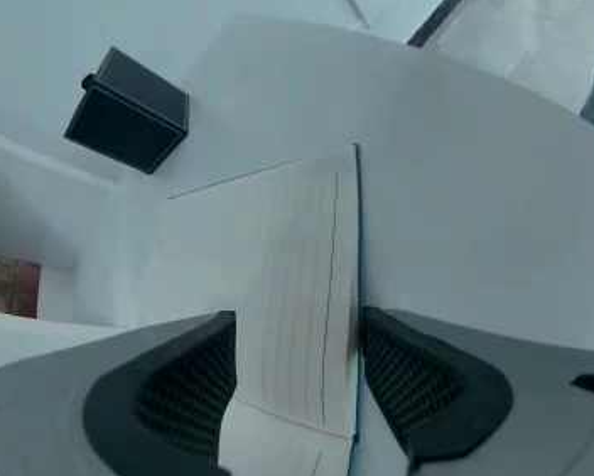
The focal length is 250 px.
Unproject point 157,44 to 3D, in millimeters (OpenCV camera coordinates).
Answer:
(-351, -462, 465)

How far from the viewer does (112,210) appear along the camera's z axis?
35.4cm

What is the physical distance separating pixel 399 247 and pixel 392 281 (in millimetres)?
15

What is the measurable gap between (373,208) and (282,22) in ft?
0.781

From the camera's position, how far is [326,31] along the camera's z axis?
0.559 ft

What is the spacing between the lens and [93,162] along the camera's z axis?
584 mm

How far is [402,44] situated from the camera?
128 millimetres

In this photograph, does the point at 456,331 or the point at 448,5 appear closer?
the point at 456,331

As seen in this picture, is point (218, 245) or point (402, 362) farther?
point (218, 245)

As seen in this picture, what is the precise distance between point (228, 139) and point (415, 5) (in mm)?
1032

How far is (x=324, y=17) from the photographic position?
23.77 inches

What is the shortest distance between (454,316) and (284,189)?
0.115 m

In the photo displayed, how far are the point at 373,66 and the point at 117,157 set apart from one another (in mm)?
294

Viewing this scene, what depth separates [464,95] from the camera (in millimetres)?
103

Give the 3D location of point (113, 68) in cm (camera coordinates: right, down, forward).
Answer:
(-19.7, -17.0, 19.5)

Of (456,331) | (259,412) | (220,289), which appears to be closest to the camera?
(456,331)

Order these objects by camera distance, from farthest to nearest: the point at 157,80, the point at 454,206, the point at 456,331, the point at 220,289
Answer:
the point at 157,80 > the point at 220,289 > the point at 454,206 > the point at 456,331

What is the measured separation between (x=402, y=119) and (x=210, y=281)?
163 millimetres

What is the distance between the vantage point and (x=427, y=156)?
0.365ft

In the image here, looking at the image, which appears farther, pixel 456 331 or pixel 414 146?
pixel 414 146

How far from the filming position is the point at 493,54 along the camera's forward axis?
2.064 feet

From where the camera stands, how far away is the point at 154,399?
0.176 ft

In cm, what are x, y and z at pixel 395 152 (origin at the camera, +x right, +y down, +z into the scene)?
(5.1, -4.3, 12.1)
